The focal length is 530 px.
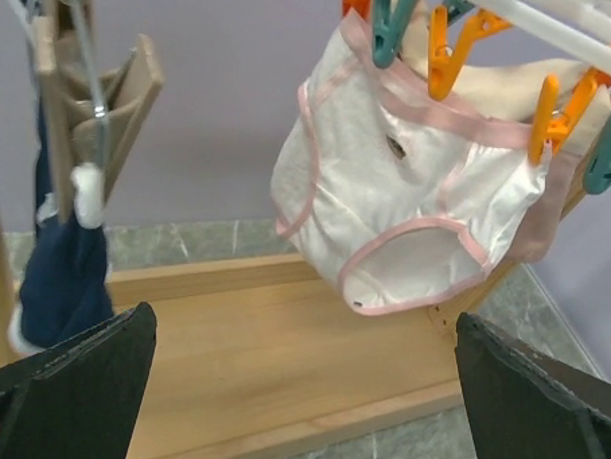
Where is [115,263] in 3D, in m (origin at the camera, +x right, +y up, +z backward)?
(-0.241, -0.043, -0.673)

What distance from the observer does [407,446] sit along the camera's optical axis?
0.61m

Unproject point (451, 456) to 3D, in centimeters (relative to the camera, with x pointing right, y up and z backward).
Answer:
(17.7, -27.7, -61.8)

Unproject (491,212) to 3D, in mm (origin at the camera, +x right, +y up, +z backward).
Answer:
(126, 12, -353)

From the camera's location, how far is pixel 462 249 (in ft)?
1.27

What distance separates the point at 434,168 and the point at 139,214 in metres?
0.46

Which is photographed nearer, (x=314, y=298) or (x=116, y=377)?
(x=116, y=377)

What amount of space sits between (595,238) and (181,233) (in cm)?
65.4

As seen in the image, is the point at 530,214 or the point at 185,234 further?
the point at 185,234

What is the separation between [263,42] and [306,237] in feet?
0.80

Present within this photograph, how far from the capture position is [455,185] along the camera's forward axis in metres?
0.38

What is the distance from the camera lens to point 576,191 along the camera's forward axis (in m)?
0.53

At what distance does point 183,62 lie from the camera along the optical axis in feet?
1.91

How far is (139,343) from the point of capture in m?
0.14

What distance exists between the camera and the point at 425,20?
13.86 inches

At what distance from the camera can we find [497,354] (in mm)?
111

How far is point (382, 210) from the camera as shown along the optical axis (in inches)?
17.12

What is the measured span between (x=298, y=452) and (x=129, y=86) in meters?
0.52

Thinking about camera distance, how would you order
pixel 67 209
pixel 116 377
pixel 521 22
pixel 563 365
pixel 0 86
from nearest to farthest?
pixel 563 365, pixel 116 377, pixel 67 209, pixel 521 22, pixel 0 86

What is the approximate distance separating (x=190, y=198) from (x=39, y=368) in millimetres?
645

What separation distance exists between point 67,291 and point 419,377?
0.58m

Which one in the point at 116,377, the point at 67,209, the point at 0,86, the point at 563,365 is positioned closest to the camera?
the point at 563,365

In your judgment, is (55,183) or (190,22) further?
(190,22)
